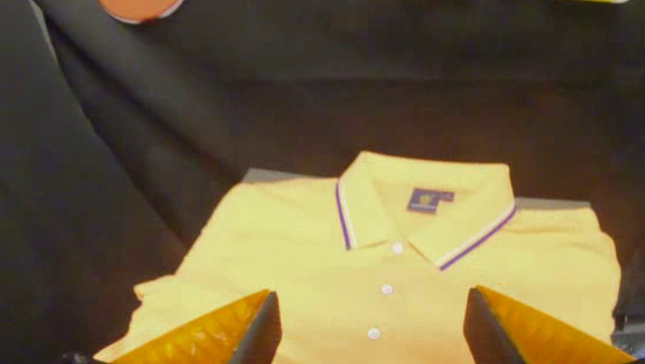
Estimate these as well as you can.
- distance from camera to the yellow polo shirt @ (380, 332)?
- 0.241 m.
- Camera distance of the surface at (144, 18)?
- 0.612 m.
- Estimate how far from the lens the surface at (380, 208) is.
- 0.314 m.
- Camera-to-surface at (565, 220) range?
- 0.267 m.
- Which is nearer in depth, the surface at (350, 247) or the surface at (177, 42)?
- The surface at (350, 247).
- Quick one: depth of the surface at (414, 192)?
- 0.315 m.
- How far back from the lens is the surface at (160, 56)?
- 0.685 m.
